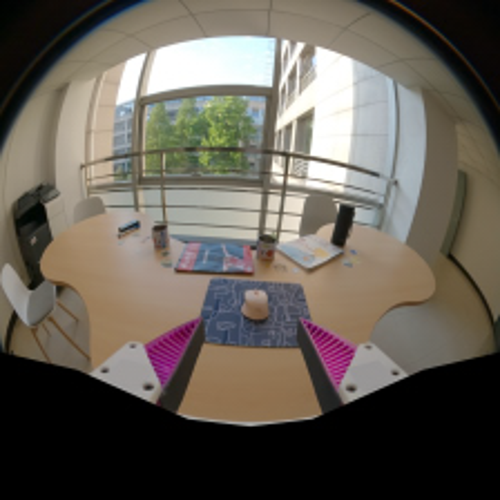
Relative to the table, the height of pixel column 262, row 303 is 1.8 in.
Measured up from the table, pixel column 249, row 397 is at 0.0 in.
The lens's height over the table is 16.3 in.
